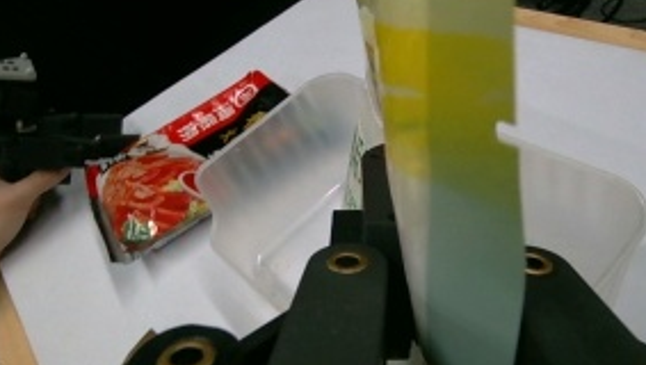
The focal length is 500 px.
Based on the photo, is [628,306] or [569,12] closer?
[628,306]

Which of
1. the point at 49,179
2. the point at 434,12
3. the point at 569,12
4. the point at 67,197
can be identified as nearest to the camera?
the point at 434,12

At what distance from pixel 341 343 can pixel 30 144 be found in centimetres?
47.5

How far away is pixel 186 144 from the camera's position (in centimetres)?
48.2

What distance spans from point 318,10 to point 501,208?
24.62 inches

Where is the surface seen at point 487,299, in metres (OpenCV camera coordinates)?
(0.021, 0.015, 0.061)

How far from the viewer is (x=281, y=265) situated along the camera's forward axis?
1.196 feet

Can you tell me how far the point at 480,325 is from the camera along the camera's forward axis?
6.2 centimetres

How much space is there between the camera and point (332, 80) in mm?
345

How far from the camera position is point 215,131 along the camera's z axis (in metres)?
0.49

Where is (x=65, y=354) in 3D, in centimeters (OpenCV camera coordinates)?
(-18.7, 12.5, 38.2)

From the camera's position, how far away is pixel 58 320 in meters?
0.41

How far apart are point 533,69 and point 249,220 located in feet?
0.90

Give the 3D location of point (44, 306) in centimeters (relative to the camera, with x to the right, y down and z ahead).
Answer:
(-22.5, 10.1, 42.7)

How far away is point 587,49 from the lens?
415 mm

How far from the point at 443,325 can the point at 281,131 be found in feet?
0.97

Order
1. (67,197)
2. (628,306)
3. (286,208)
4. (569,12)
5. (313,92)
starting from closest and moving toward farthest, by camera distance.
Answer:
1. (628,306)
2. (313,92)
3. (286,208)
4. (67,197)
5. (569,12)

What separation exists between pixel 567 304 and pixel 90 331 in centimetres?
39.4

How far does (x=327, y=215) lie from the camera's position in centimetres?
38.2

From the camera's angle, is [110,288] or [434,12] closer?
[434,12]

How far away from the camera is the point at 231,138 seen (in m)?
0.47

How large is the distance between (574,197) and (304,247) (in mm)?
196

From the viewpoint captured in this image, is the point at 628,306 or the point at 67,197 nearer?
the point at 628,306
